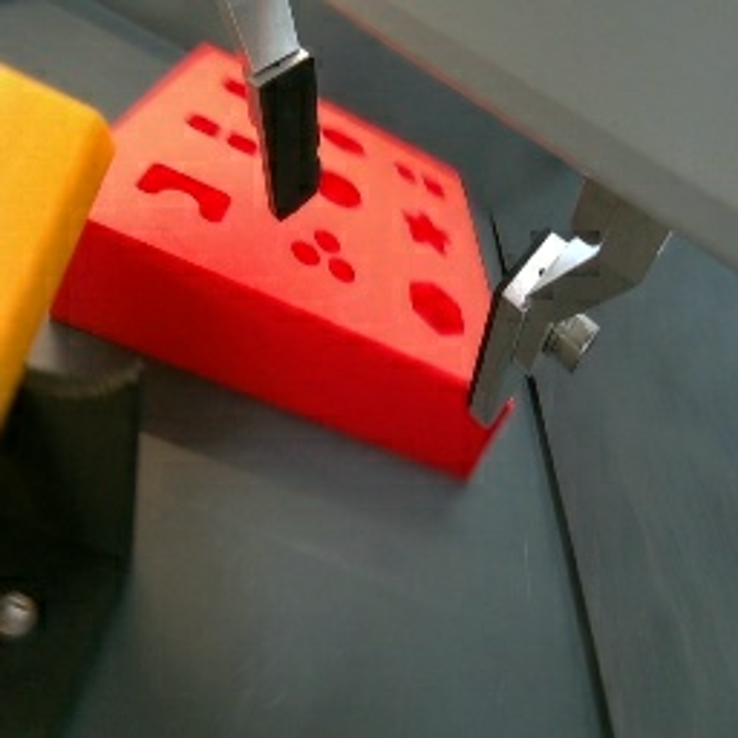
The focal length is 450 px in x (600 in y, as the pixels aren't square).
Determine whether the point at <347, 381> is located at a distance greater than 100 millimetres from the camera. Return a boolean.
true
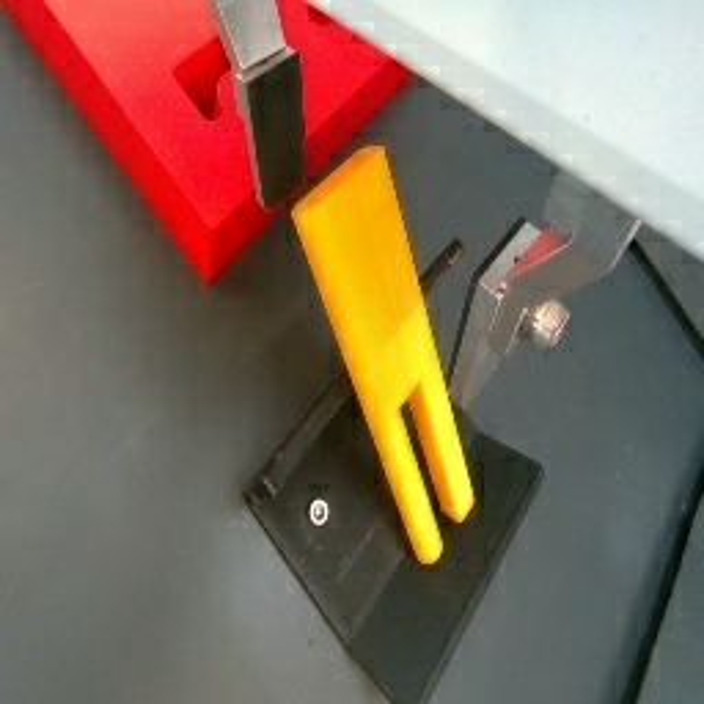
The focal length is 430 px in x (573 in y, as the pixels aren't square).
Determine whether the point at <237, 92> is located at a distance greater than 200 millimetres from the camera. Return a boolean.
false
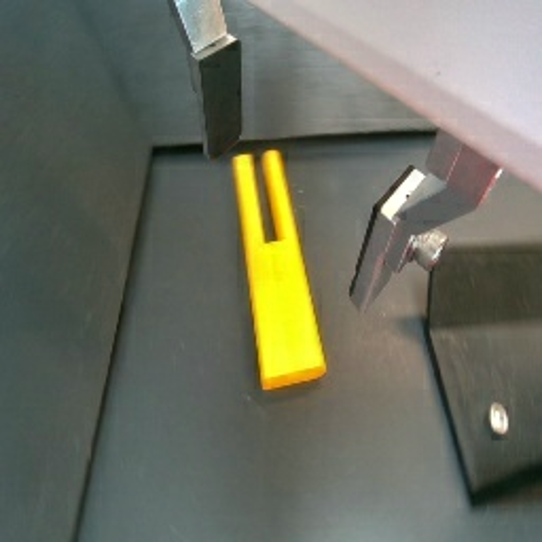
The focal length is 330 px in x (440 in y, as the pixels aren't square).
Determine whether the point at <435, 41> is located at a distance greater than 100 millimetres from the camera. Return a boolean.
false
